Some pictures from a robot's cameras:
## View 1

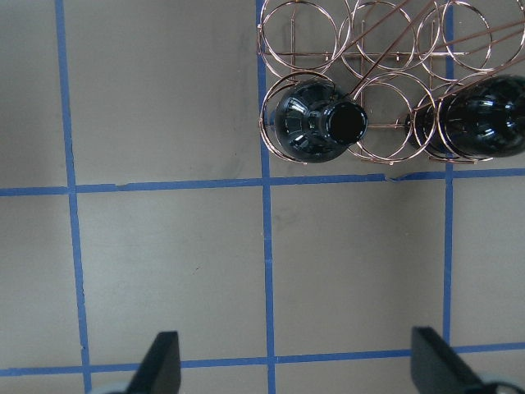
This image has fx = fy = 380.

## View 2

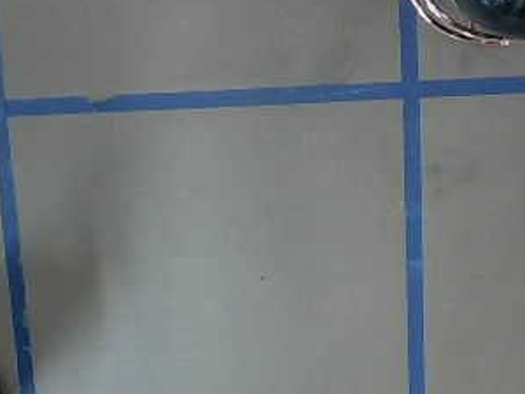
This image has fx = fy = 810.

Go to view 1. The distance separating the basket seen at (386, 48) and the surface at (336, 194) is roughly 19.3 cm.
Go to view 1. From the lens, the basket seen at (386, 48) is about 47.3 cm away.
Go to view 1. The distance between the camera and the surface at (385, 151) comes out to 48.4 cm.
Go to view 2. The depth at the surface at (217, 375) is 50.9 cm.
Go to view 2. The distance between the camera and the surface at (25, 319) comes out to 51.8 cm.
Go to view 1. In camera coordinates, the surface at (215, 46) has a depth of 46.5 cm.
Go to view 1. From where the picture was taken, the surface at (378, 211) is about 49.2 cm away.
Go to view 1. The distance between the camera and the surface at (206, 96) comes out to 47.0 cm.
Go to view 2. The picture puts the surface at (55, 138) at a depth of 49.5 cm.
